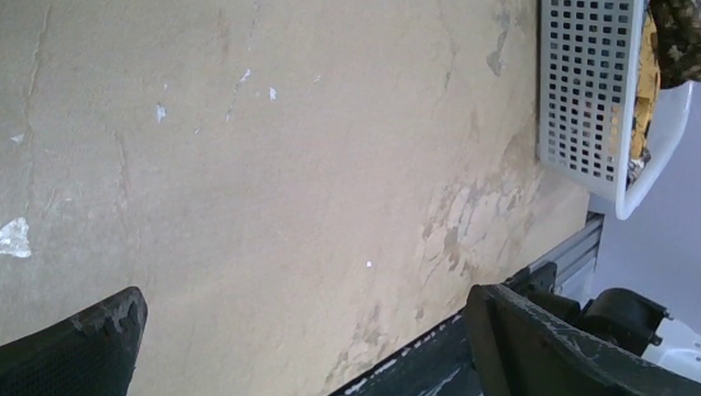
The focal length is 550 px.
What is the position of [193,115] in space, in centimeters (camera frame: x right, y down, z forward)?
(-7.9, -4.1, 27.4)

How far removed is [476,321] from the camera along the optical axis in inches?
5.86

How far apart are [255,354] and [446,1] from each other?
29.4cm

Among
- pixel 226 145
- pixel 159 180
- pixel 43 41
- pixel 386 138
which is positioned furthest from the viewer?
pixel 386 138

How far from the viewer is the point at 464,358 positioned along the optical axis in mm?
580

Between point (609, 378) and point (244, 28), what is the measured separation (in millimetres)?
252

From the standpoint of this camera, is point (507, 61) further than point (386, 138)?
Yes

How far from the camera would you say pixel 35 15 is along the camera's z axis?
21.1 centimetres

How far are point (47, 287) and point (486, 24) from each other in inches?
15.46

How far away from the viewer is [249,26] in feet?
0.946

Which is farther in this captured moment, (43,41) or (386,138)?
(386,138)

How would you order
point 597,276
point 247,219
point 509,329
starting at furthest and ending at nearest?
point 597,276 > point 247,219 > point 509,329

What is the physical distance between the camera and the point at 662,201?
2.633 ft

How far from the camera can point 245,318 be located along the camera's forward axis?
1.087 ft

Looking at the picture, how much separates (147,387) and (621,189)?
1.526ft

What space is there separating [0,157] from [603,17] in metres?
0.473

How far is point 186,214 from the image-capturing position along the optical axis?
0.932 ft

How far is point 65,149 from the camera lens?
23.0 centimetres

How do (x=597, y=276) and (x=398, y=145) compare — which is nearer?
(x=398, y=145)

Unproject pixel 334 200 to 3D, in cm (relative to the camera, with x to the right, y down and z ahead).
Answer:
(-1.1, 0.2, 37.1)

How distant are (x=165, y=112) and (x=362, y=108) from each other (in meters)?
0.150

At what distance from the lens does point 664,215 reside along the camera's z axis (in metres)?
0.803

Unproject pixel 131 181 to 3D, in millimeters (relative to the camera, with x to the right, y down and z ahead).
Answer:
(-103, -8, 257)
